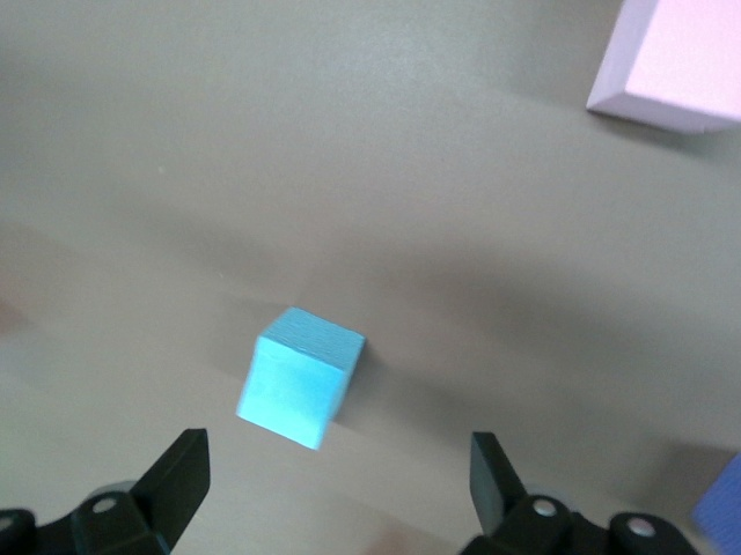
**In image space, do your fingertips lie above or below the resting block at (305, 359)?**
below

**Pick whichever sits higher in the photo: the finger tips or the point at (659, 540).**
the finger tips

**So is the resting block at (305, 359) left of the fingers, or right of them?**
left

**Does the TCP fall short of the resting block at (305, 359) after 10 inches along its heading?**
no

